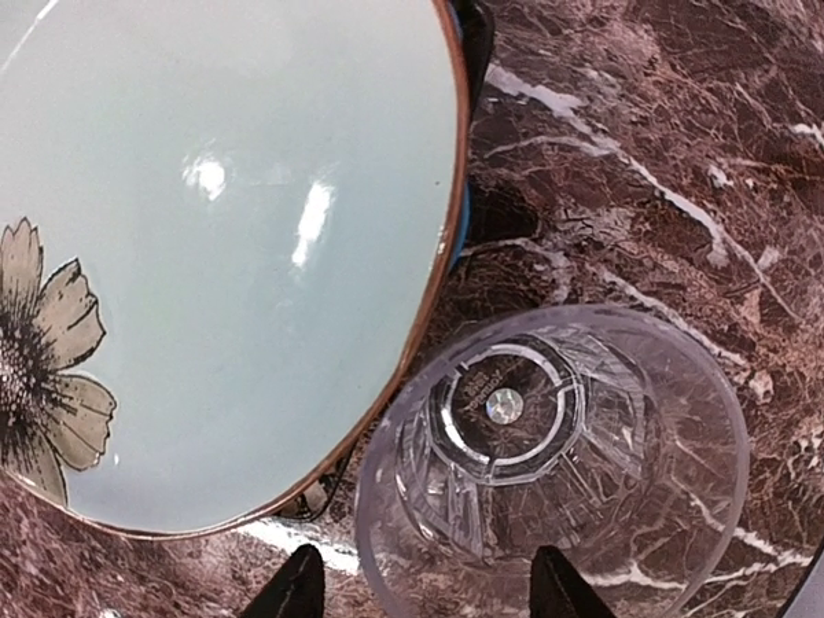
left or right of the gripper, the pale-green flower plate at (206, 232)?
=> Left.
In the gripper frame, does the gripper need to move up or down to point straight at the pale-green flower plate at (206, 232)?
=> Up.
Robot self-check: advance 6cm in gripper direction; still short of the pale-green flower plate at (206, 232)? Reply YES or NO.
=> NO.
